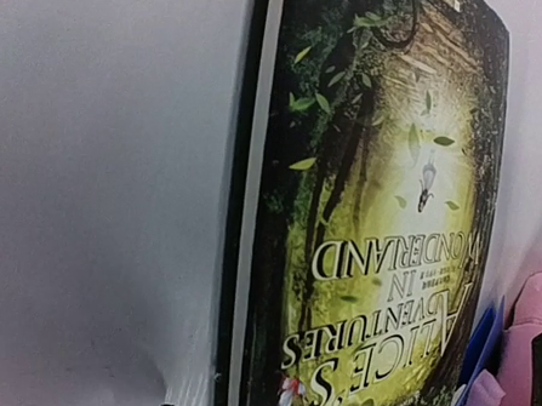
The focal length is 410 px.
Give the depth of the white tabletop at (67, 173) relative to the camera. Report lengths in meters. It's roughly 0.079 meters from the lens.
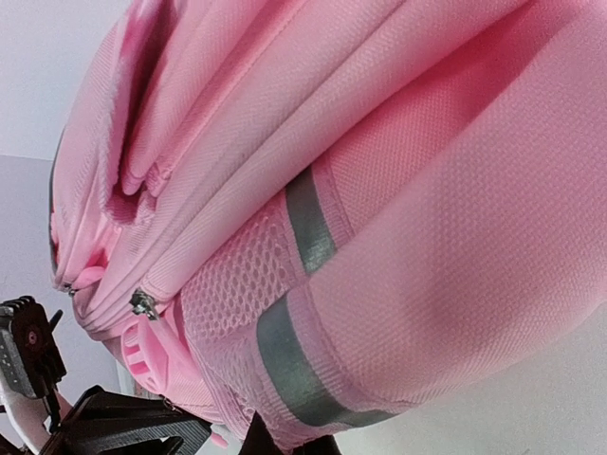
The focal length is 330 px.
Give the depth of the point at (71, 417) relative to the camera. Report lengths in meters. It's roughly 0.139 meters from the lens.
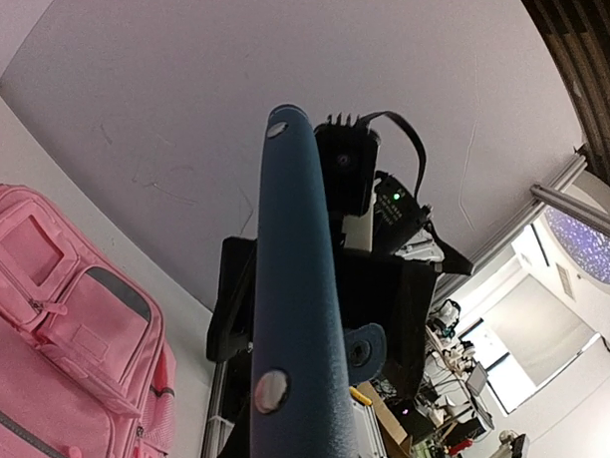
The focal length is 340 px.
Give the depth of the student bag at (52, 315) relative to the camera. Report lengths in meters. It's roughly 0.287 meters from the lens.
